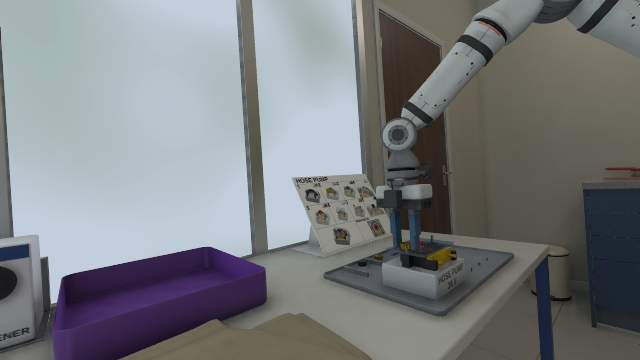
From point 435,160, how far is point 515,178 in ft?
3.423

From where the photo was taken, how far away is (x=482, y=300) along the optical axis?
0.526 metres

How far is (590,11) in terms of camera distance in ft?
1.490

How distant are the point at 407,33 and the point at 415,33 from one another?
4.59 inches

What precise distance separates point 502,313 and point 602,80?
6.133 ft

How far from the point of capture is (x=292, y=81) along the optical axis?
114.3 cm

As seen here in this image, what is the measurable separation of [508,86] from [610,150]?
0.890 metres

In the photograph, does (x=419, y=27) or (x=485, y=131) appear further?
(x=485, y=131)

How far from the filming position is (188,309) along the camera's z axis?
46.9cm

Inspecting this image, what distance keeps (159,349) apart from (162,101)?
68.5 cm

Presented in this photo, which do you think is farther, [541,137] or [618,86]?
[541,137]

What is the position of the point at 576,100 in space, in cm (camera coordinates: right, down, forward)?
(200.7, -62.2, 215.1)

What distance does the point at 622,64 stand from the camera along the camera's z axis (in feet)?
6.442

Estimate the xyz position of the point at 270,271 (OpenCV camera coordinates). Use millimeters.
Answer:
(-140, 260, 780)

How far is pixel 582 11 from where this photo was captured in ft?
1.526

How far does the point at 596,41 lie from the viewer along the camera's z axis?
2.055 metres

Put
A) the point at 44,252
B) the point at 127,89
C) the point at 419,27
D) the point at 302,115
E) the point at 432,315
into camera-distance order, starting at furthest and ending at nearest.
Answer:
the point at 419,27 > the point at 302,115 > the point at 127,89 > the point at 44,252 > the point at 432,315

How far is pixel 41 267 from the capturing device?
59.0 centimetres

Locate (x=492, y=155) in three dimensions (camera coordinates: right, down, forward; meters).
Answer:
(1.632, -0.232, 2.602)

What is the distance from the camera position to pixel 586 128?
2.117 metres

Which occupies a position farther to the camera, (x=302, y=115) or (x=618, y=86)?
(x=618, y=86)

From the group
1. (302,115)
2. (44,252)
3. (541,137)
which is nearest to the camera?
(44,252)

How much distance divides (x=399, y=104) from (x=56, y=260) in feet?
5.511
